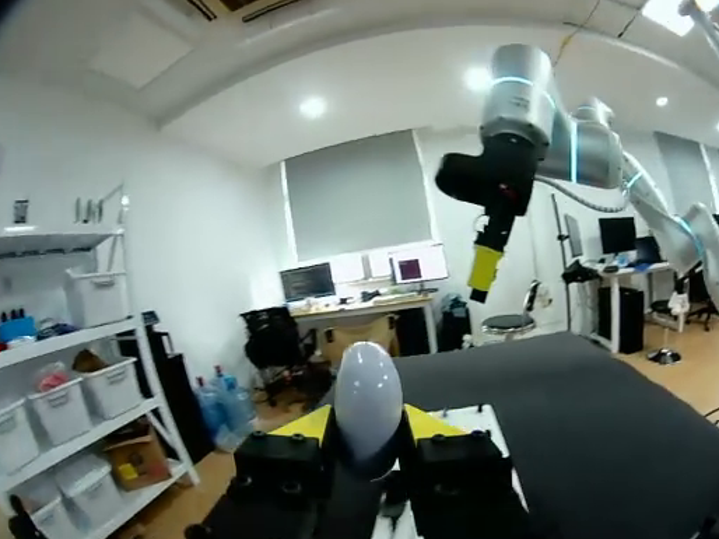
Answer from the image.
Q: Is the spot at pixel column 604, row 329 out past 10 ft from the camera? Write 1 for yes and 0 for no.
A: 0
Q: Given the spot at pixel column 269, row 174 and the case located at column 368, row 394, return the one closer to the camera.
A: case located at column 368, row 394
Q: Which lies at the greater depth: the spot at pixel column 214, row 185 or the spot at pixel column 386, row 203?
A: spot at pixel column 386, row 203
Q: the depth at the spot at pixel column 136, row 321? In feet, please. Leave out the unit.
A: 3.8
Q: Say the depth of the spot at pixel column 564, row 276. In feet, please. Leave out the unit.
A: 6.7
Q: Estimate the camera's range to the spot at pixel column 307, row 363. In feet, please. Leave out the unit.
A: 7.7
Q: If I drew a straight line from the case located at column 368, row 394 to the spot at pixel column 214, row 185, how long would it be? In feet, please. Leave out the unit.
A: 9.8
